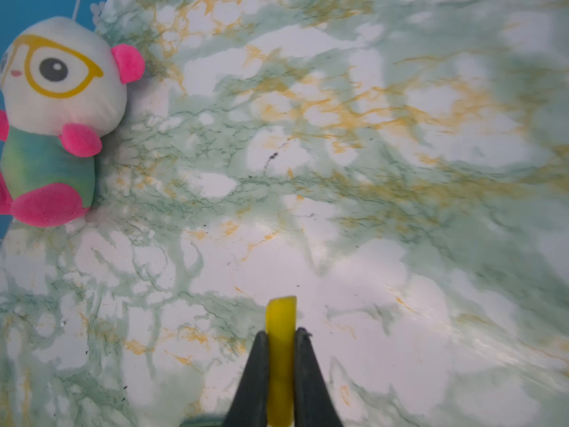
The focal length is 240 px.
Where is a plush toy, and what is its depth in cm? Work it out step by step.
Position in the image: (64, 76)
Endpoints: (10, 214), (83, 27)
Size in the image = √((83 − 10)² + (214 − 27)²) = 201 px
Actual size ≈ 17.6 cm
Distance from the camera = focal length × actual size / size in the image = 240 × 17.6 / 201 = 21.0 cm
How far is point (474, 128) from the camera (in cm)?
16.4
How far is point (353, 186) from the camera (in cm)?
18.3
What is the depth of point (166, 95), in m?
0.260
